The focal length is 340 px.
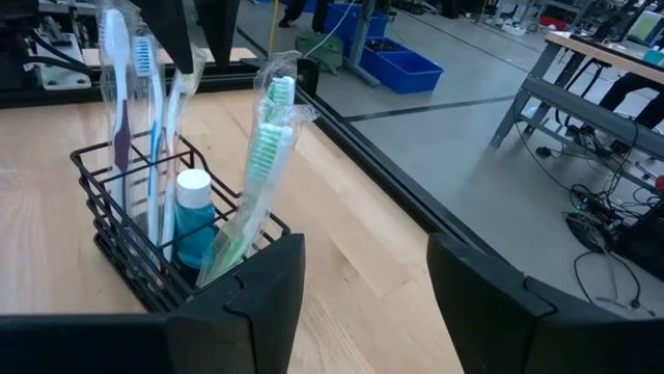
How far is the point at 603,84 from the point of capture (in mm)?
2752

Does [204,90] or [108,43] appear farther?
[204,90]

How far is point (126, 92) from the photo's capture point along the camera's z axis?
22.2 centimetres

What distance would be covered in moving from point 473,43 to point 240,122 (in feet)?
17.66

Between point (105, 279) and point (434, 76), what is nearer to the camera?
point (105, 279)

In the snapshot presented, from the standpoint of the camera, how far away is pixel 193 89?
0.911 feet

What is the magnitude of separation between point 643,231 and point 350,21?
2.63 m

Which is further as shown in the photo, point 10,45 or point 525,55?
point 525,55

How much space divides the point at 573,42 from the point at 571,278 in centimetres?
142.8

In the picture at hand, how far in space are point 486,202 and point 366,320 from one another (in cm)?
190.8

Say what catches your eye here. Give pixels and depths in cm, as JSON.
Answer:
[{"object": "teal toothpaste tube", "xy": [192, 223], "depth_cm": 24.6}, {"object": "wrapped green-headed brush", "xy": [266, 135], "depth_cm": 14.6}]

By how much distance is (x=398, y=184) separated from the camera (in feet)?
1.41

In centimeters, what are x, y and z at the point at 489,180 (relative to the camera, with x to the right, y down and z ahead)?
(101.8, -5.3, 217.7)

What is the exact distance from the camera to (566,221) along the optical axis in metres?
2.00

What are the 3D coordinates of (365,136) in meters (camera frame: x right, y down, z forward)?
(0.218, -0.350, 2.265)

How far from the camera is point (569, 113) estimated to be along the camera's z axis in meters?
2.16

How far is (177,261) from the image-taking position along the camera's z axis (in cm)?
27.8

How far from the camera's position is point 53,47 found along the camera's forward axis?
0.45m
